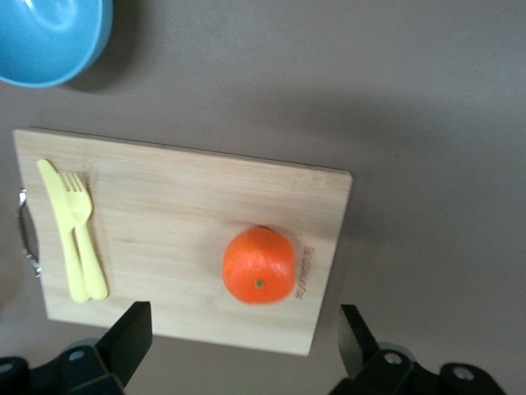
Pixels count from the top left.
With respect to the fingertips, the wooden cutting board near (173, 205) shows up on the left side of the frame.
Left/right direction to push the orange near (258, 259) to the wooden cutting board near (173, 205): left.
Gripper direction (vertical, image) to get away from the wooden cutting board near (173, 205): down.
